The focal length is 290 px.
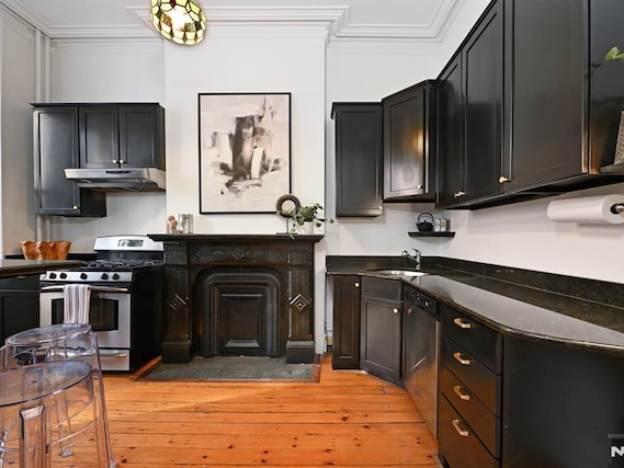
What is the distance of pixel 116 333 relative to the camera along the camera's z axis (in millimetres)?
2861

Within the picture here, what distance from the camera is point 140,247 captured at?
11.2 ft

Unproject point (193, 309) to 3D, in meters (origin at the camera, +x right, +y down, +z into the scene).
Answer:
(-1.24, 0.80, 3.19)

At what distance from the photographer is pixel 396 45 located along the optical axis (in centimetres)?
331

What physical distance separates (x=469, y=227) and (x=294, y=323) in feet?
6.40

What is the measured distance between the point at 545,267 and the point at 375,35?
2967mm

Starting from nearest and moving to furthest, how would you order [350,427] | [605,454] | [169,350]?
1. [605,454]
2. [350,427]
3. [169,350]

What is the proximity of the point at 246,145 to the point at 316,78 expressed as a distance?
3.44 feet

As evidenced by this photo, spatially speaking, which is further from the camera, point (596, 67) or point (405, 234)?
point (405, 234)

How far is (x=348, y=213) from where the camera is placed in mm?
3072

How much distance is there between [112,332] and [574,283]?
11.8 ft

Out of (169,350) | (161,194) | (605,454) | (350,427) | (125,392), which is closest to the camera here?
(605,454)

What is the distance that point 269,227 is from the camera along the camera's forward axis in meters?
3.24

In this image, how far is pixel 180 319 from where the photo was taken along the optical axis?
10.2 ft

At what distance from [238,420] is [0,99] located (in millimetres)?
3905

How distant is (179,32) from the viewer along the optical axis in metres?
3.02

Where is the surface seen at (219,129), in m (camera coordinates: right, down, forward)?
(-0.98, -1.13, 3.24)

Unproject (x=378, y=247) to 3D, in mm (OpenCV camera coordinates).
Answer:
(774, 149, 3333)

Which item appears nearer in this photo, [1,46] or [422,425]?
[422,425]

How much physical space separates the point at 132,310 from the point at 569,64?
3530 millimetres

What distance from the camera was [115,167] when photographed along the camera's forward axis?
324 centimetres

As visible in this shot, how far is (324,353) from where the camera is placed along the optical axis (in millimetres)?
3205
